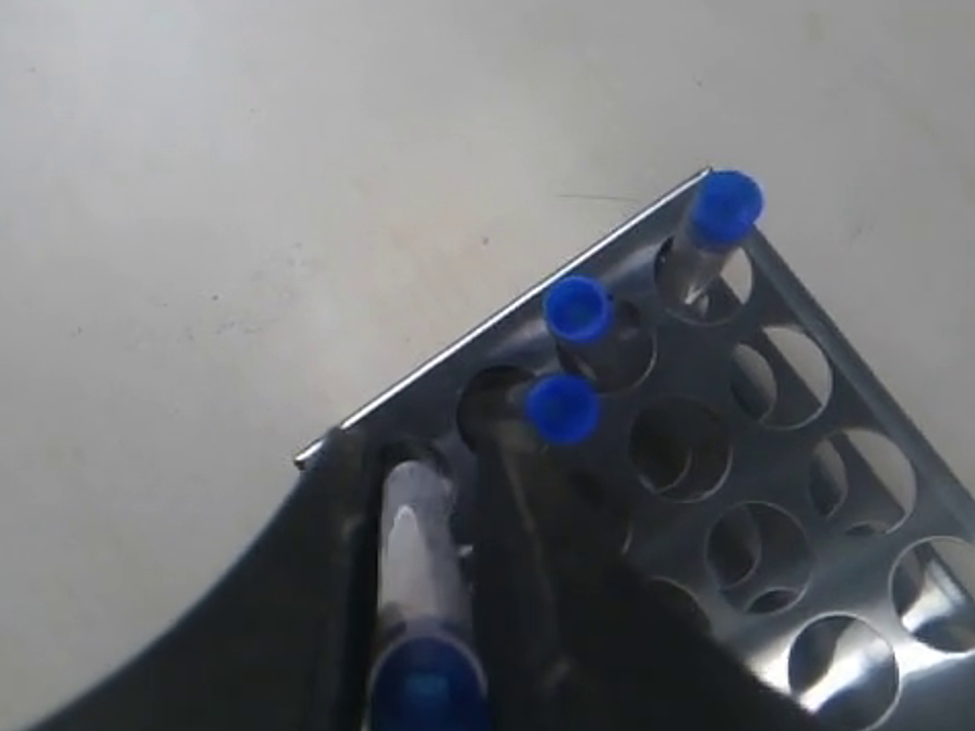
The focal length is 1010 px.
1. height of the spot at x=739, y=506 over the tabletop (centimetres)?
8.0cm.
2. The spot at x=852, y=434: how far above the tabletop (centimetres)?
8.2cm.
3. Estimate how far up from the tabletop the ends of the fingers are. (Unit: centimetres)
17.2cm.
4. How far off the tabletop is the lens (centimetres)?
29.6cm.
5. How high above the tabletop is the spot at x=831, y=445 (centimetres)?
8.1cm.
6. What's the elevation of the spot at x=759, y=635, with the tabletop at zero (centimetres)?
8.0cm.
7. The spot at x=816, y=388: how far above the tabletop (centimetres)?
8.1cm.
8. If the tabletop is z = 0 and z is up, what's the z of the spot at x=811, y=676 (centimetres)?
7.8cm.
